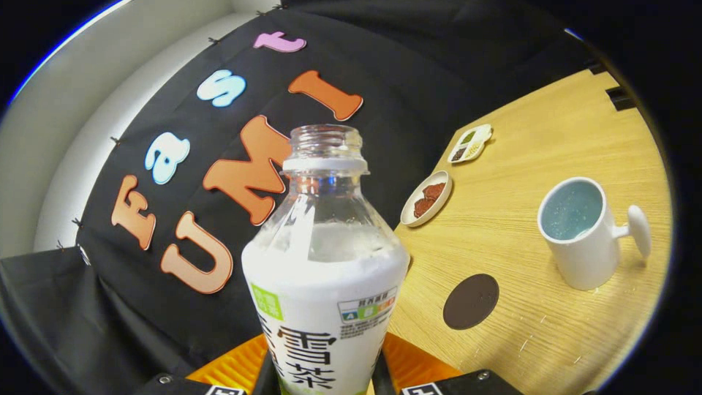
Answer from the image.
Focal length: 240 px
**Question:** Estimate the real-world distance between the spot at pixel (x=371, y=235) and the booth wall @ (x=406, y=59). [cm]
If something is missing from the image, reply "NOT_FOUND".
**Answer:** Close to 127.5 cm.

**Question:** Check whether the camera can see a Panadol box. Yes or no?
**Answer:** no

**Question:** Check whether the camera can see a dark brown round flat coaster. Yes or no?
**Answer:** yes

**Question:** From this vantage point, how far off is the spot at pixel (x=395, y=107) (cm)?
**Answer:** I'd say 94.6 cm.

